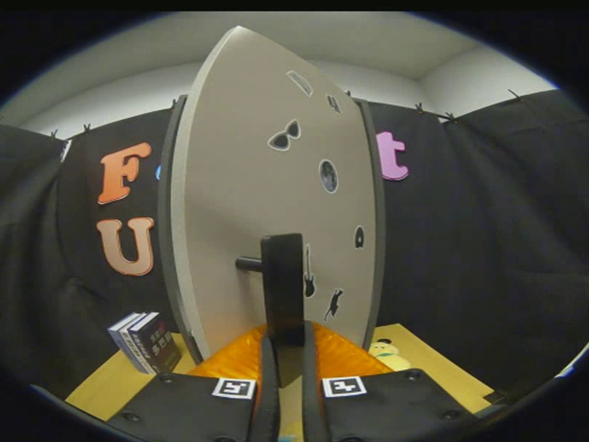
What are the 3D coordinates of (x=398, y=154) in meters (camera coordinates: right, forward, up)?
(0.463, 0.965, 0.350)

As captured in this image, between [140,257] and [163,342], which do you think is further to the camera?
[140,257]

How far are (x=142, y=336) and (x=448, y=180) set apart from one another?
4.549ft

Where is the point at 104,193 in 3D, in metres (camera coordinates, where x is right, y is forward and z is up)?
(-0.868, 0.843, 0.177)

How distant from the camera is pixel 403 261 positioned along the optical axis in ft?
3.126

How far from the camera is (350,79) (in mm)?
1387

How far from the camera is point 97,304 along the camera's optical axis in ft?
2.634

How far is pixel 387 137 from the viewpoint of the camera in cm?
96.1

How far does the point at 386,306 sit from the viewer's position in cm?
95.6

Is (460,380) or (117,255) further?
(117,255)

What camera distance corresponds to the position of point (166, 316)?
0.857m

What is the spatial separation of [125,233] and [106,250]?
0.152 meters

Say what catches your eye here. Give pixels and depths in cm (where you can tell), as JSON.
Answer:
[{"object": "small pale plush toy", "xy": [387, 353], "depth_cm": 62.7}, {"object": "cabinet door", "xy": [255, 205]}, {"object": "wooden table", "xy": [110, 389]}]

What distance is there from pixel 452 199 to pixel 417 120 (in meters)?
0.479

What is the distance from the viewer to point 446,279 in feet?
3.115

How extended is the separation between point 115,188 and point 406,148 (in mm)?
1333

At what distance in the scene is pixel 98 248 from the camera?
827 millimetres

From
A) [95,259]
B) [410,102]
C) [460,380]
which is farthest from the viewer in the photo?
[410,102]
